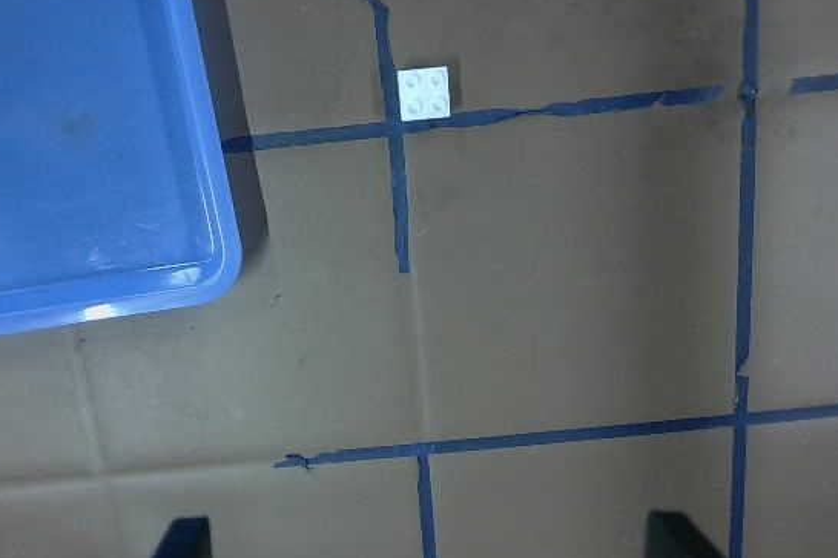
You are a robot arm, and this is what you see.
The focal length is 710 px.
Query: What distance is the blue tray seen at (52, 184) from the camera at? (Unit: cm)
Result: 49.0 centimetres
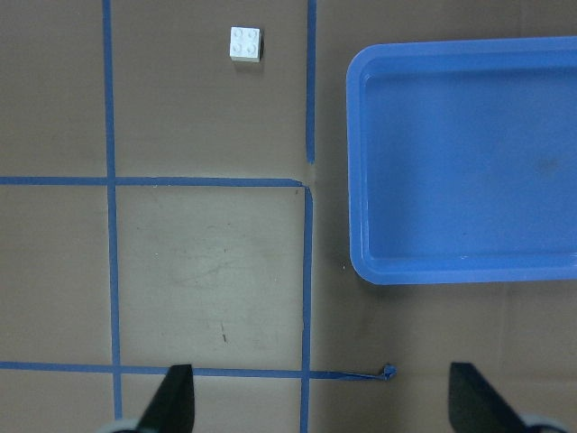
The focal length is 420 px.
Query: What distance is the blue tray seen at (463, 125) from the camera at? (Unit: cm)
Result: 48.3 centimetres
